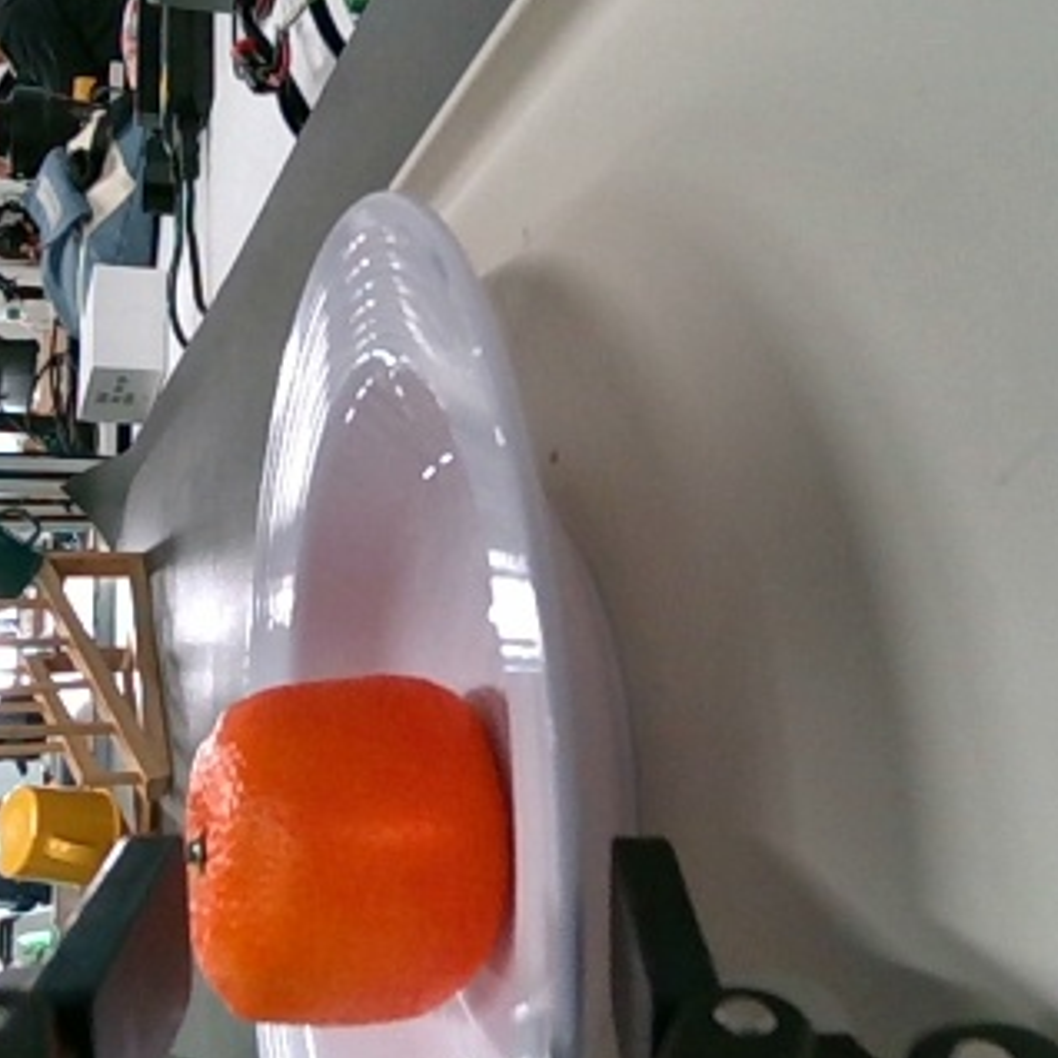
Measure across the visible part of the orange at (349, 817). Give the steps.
Actual size ≈ 6.3 cm
Endpoints: (349, 680), (349, 1026)
Size in the image = 1026 − 680 = 346 px
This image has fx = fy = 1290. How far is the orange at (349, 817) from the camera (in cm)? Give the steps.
Depth = focal length × actual size / size in the image = 1290 × 6.3 / 346 = 23.5 cm
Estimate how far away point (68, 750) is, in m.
0.99
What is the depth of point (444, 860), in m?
0.23
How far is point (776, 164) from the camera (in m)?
0.17
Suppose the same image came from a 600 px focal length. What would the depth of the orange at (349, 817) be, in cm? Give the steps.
Depth = focal length × actual size / size in the image = 600 × 6.3 / 346 = 10.9 cm
